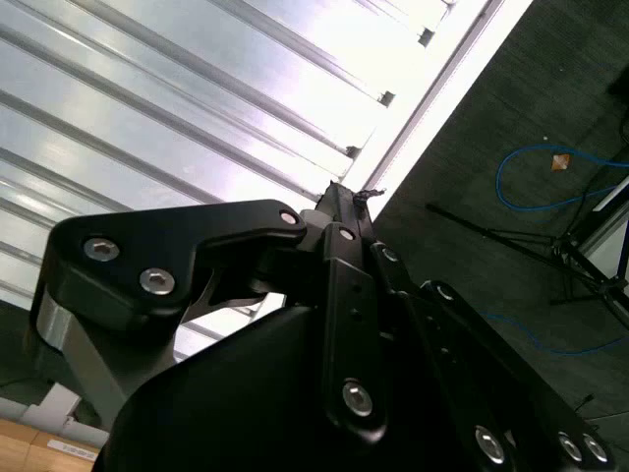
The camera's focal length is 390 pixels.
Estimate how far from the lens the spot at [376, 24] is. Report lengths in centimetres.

27.1

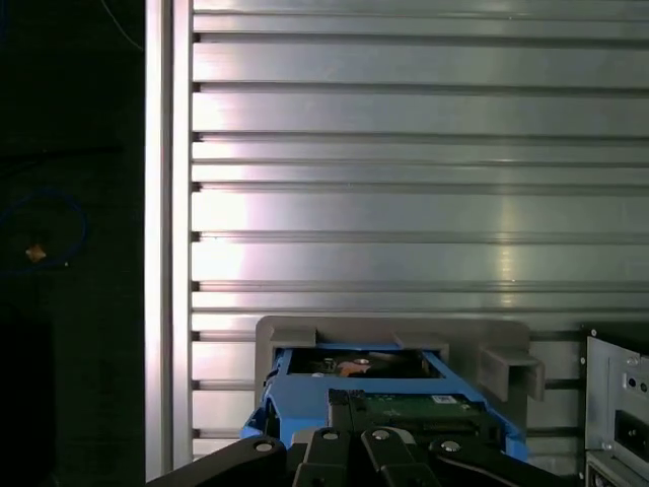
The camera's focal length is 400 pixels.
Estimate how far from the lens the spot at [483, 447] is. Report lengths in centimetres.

10.9

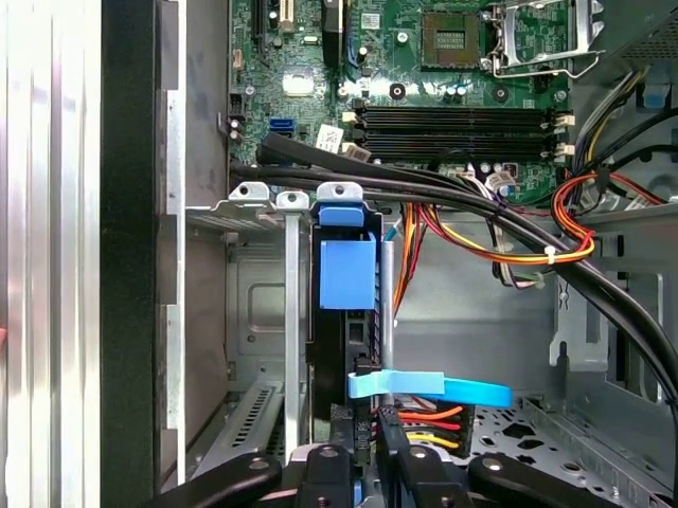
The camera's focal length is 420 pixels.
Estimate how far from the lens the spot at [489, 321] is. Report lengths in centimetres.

31.8

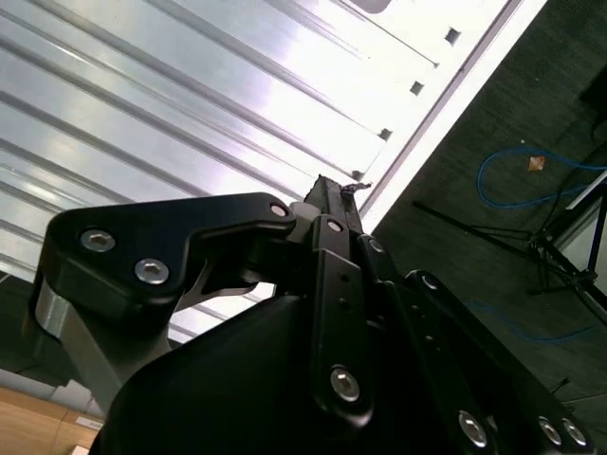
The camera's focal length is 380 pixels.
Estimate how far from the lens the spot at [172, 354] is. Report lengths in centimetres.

6.4

